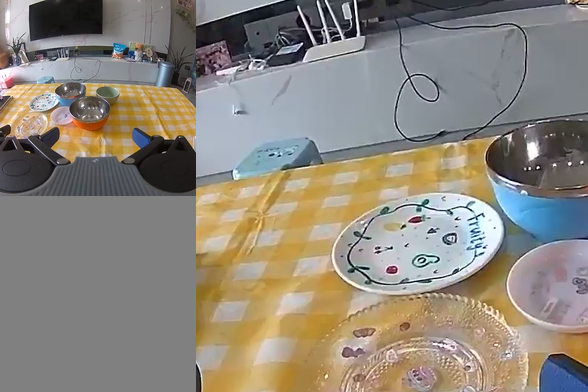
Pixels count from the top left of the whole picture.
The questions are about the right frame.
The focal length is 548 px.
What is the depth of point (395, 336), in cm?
38.8
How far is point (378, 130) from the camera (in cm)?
170.4
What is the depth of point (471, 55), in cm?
155.1
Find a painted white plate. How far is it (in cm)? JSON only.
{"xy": [417, 241], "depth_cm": 47.7}
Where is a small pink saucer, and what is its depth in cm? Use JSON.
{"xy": [574, 285], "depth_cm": 38.4}
